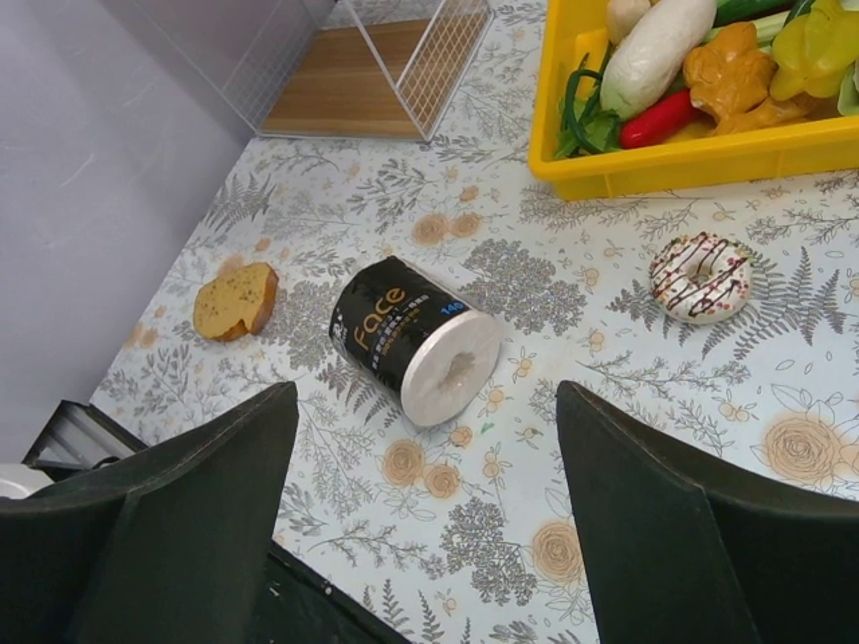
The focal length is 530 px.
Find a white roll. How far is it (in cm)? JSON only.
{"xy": [431, 348], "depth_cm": 36.8}
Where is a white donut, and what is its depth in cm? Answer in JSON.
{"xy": [702, 271], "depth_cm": 37.9}
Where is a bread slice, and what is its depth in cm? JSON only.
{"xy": [234, 305], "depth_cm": 59.3}
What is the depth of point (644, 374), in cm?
39.6
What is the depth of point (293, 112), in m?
0.72
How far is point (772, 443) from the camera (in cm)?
34.3
